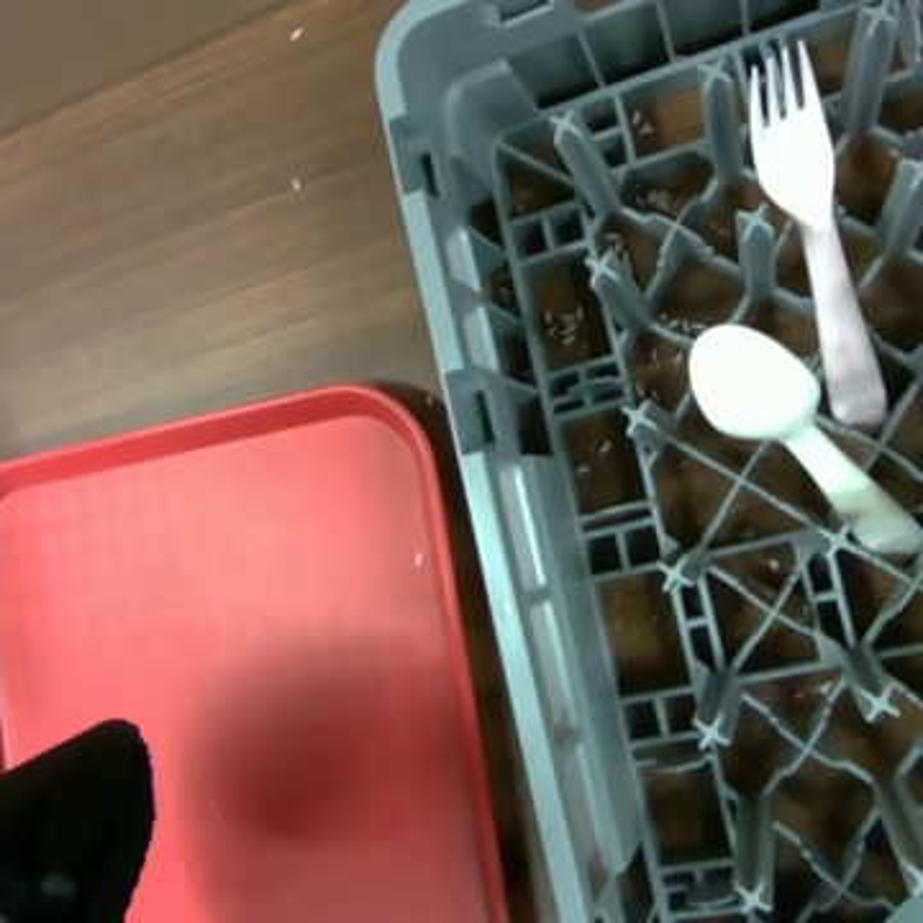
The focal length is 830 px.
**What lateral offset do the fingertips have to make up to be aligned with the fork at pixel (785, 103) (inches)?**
Relative to the jaws, the side-to-side position of the fork at pixel (785, 103) is 3 inches to the right.

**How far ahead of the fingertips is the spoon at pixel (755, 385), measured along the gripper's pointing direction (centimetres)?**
For the fingertips to be even with the spoon at pixel (755, 385), the arm must advance 16 centimetres.

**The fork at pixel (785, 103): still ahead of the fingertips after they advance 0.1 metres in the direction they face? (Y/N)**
Y

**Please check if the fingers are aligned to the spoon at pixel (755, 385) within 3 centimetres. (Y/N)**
N

